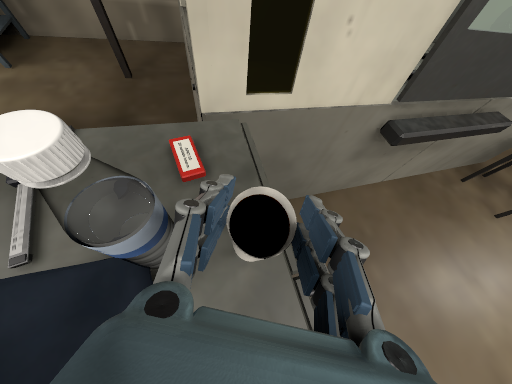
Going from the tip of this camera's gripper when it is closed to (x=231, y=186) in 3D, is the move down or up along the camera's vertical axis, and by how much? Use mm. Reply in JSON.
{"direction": "up", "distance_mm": 27}

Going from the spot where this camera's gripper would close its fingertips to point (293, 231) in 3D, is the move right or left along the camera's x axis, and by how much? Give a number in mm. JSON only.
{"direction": "right", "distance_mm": 27}

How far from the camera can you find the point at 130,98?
5.971 feet

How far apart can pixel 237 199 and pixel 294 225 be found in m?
0.058

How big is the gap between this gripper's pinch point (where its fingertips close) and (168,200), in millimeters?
200

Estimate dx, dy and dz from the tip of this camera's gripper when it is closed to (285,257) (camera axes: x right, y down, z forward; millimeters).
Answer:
(37, 76, 124)

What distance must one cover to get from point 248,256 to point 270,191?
0.065 metres

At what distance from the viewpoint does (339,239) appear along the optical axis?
0.106 meters

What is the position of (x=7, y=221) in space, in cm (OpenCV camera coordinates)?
(-32.7, 3.9, 23.9)

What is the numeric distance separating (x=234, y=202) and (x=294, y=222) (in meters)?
0.058

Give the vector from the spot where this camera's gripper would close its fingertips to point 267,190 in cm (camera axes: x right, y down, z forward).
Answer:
(0.5, -2.4, 3.3)

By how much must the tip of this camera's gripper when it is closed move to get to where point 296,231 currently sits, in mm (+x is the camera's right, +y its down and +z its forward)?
(29, 12, 11)

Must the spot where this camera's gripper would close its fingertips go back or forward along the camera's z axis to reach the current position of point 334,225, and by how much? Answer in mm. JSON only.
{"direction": "back", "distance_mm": 34}

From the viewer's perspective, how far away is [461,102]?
914 millimetres

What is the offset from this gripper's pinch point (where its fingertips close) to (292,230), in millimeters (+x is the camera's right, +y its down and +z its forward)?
(27, 13, 18)

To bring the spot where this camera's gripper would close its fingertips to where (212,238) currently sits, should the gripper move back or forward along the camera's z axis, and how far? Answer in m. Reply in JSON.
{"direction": "back", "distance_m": 0.030}

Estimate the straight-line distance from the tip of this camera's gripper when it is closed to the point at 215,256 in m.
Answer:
0.142

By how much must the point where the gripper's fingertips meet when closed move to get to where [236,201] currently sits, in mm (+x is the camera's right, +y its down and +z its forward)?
(-25, -13, 24)

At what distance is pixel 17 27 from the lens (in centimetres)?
196.5

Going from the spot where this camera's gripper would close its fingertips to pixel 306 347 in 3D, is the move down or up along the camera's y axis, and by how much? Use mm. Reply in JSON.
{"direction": "down", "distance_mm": 16}
